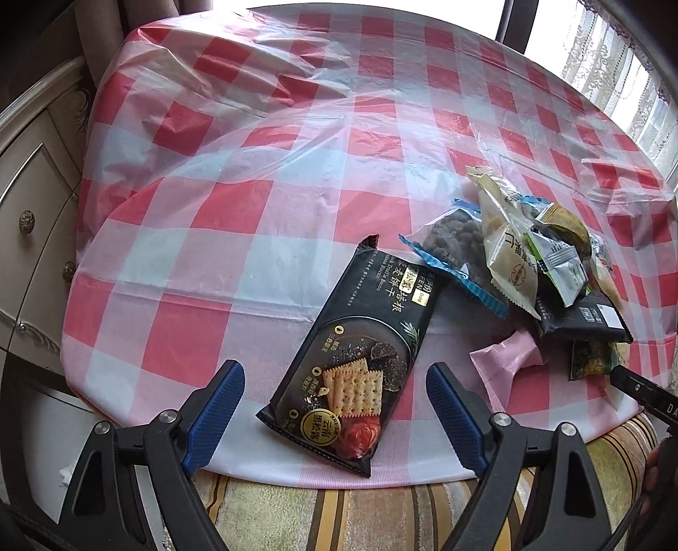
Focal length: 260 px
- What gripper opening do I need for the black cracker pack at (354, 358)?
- 5.7 cm
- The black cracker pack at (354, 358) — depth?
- 12.8 cm
